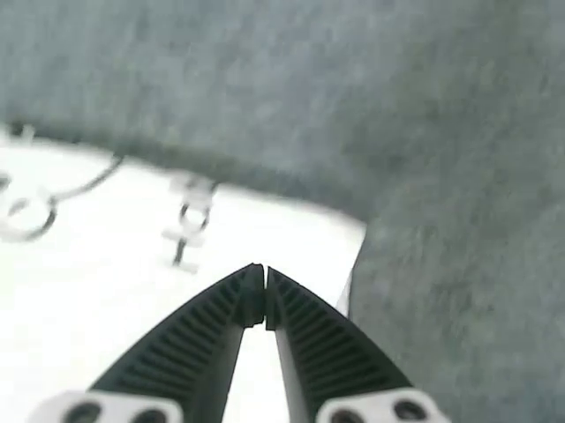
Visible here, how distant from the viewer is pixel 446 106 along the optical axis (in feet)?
0.59

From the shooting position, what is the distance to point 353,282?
195 mm

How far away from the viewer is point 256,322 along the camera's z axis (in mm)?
122

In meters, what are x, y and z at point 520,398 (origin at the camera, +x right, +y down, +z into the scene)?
(0.124, 0.098, 0.205)

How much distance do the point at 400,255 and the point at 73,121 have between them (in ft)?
0.54

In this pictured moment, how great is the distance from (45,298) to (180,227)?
7.8 cm

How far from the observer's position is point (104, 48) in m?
0.18

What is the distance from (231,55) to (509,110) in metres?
0.13

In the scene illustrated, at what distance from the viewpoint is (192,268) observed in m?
0.20

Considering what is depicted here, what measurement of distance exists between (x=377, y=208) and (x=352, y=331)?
0.323 ft

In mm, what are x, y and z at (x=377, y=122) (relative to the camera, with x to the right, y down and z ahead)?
(44, -39, 182)

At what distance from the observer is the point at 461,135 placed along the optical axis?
18.2 cm

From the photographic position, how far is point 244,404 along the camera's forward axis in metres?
0.21

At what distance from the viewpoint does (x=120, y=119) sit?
18.4 cm

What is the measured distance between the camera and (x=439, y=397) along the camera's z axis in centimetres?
20.5

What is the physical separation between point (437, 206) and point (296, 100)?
8.2 cm

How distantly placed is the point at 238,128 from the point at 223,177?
0.078 ft

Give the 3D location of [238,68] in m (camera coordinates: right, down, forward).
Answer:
(-0.018, -0.063, 0.179)
